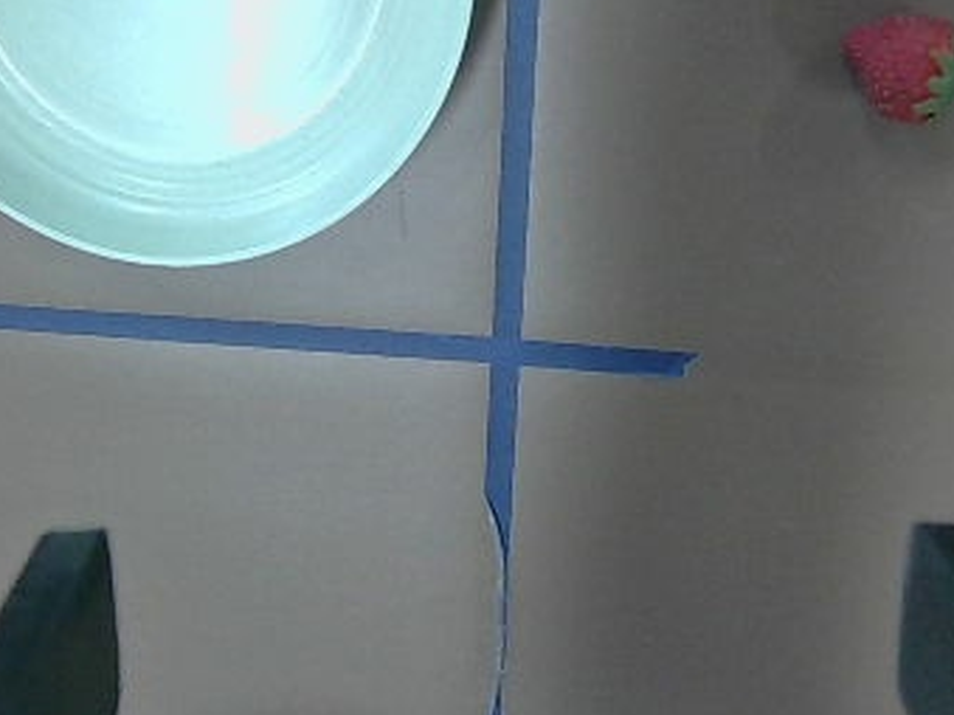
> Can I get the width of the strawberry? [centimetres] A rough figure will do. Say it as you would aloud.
three centimetres
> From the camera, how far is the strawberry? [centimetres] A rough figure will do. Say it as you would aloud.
thirty-seven centimetres
